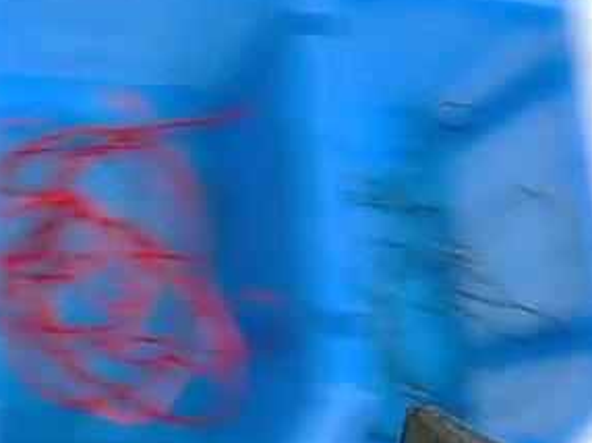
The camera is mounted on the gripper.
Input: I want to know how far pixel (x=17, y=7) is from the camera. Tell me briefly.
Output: Approximately 14.8 inches.
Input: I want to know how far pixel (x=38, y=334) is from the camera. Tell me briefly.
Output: Approximately 15.6 inches.
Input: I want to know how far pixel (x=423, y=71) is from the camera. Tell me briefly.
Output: Approximately 18.9 inches.
